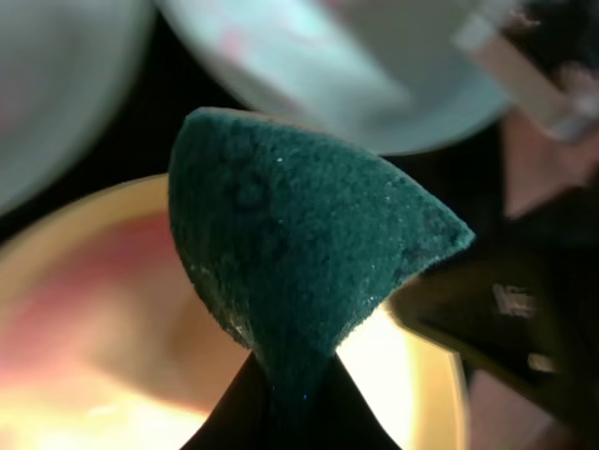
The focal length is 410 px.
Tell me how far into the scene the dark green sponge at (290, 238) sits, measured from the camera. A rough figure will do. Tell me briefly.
8 cm.

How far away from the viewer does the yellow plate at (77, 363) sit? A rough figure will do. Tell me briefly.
The depth is 13 cm.

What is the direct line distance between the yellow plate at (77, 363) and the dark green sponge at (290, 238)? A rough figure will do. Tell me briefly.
~10 cm

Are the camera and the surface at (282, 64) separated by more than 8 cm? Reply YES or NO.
YES.

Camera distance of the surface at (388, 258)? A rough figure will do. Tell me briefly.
Maybe 8 cm.

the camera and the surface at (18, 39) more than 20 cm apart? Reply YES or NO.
NO.

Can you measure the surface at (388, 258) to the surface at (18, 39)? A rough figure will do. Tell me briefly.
The distance is about 13 cm.

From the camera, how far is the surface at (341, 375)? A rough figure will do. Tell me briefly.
About 8 cm.

